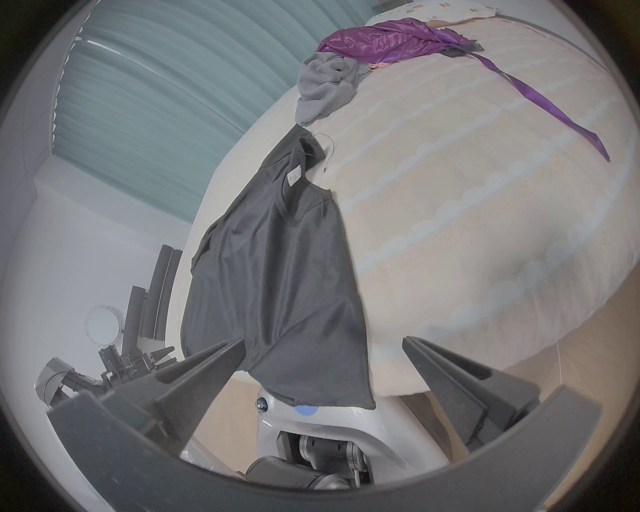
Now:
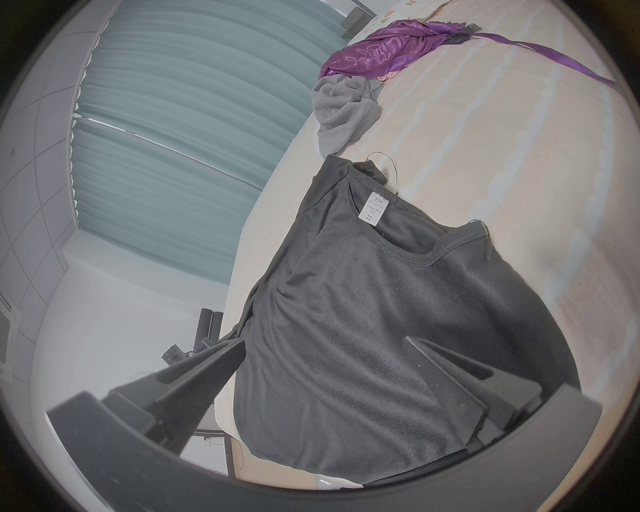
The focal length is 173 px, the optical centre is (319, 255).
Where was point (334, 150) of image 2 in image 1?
[305, 120]
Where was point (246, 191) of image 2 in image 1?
[230, 132]
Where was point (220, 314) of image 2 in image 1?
[179, 252]
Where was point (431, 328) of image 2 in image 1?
[306, 259]
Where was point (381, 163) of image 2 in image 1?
[325, 143]
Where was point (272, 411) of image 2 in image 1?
[208, 323]
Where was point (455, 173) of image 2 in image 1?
[366, 163]
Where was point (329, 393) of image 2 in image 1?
[246, 301]
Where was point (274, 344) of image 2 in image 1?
[219, 269]
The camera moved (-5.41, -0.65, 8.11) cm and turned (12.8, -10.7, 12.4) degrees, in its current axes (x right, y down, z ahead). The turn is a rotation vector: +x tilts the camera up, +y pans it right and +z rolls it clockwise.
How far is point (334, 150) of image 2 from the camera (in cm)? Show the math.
Match in image 1: (305, 120)
Lens distortion: too large to triangulate
Depth by eye ≈ 32.2 cm
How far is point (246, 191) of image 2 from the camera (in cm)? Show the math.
Match in image 1: (230, 132)
Lens distortion: too large to triangulate
Depth by eye ≈ 157.6 cm
